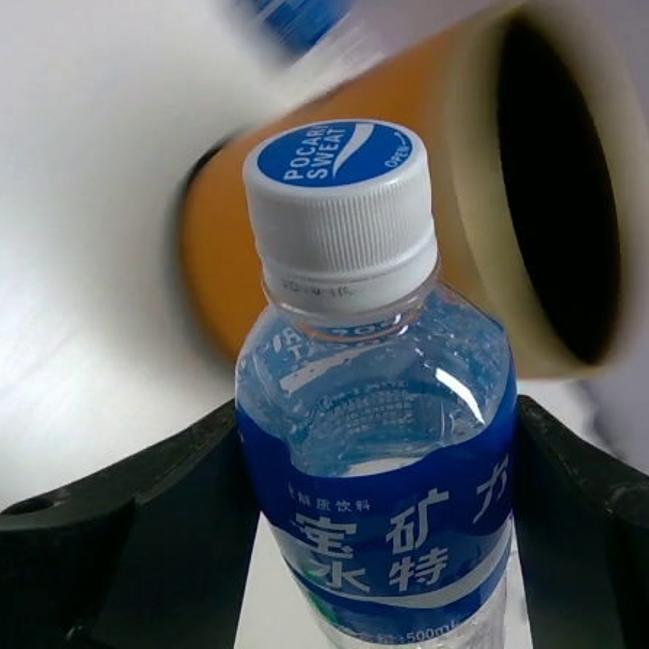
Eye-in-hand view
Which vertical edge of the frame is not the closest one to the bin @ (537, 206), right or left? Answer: left
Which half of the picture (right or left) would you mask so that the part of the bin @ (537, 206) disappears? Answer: right
